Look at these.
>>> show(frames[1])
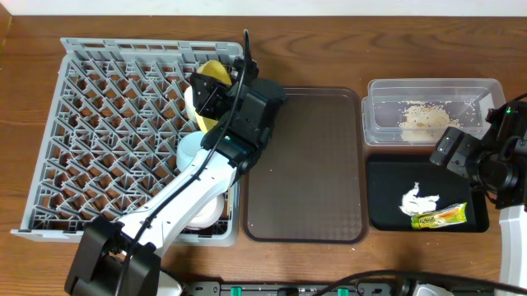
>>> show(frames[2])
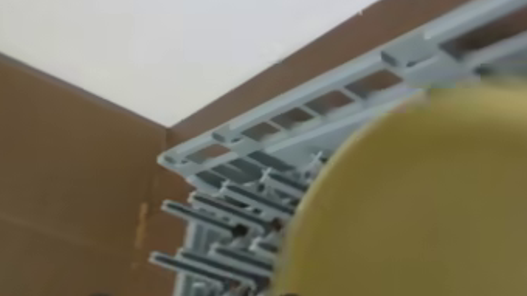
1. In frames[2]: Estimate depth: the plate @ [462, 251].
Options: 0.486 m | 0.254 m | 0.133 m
0.133 m
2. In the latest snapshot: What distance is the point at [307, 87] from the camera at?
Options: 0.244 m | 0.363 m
0.363 m
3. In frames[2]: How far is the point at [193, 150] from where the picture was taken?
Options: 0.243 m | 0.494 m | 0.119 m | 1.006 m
0.494 m
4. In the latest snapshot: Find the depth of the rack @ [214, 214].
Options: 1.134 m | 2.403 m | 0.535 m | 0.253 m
0.535 m
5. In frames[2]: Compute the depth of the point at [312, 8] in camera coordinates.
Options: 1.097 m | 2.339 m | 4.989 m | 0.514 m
0.514 m
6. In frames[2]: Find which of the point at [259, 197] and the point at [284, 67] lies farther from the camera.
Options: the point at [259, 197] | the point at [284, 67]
the point at [284, 67]
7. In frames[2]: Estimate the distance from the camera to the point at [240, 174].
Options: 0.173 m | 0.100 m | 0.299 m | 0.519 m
0.519 m
